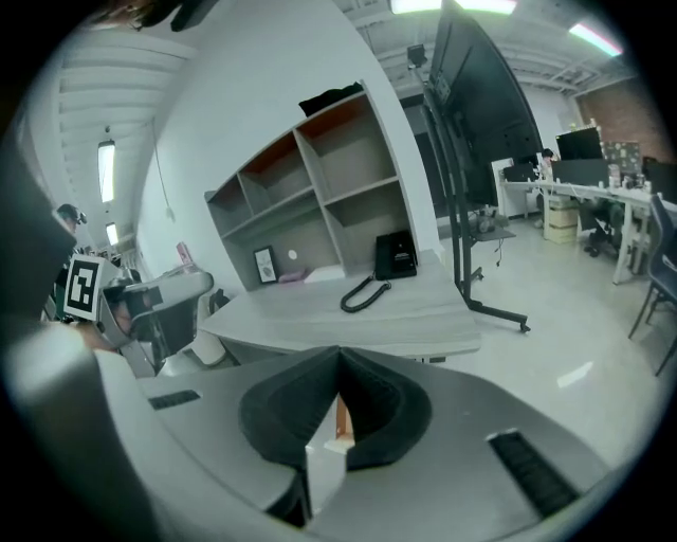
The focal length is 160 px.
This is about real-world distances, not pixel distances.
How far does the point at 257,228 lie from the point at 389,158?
0.704 meters

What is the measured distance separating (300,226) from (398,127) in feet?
1.805

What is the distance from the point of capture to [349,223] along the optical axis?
62.8 cm

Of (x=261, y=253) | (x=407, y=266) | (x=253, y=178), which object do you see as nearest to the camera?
(x=407, y=266)

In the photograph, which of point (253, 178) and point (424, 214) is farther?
point (253, 178)

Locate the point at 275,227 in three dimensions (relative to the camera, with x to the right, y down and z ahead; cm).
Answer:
(-31.6, -20.0, 74.7)

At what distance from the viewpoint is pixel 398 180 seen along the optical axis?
15.92 inches

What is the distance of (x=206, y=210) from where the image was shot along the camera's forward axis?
2.798 feet

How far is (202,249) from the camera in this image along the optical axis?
41.32 inches

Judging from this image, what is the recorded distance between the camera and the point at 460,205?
718 mm

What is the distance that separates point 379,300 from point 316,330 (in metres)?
0.169

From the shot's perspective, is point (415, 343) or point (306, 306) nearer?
point (415, 343)

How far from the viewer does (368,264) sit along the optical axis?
2.096 ft

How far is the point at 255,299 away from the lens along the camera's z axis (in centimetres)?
70.8

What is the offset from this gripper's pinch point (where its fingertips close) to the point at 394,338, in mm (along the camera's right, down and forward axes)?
(106, 75, 157)

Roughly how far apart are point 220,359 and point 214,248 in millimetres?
840

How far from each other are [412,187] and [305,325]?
21.81 inches

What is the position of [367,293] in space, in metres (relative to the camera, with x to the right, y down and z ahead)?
(0.079, 0.074, 0.434)

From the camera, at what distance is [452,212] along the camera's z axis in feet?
3.237

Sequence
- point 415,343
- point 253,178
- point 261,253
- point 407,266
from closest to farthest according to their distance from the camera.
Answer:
1. point 415,343
2. point 407,266
3. point 253,178
4. point 261,253

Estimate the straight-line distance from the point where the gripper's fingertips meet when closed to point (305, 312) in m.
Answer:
0.371

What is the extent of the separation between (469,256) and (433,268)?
2.163ft

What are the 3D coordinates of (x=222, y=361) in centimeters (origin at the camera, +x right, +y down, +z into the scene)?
(-88.6, 71.8, 94.3)

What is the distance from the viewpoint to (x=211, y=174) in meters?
0.723

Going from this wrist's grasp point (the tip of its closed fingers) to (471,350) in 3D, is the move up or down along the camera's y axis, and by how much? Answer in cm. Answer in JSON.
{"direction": "down", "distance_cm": 7.3}

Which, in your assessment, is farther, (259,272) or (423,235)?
(259,272)

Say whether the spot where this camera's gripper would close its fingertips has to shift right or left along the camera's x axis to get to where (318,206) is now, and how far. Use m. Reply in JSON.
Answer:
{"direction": "left", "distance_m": 0.077}
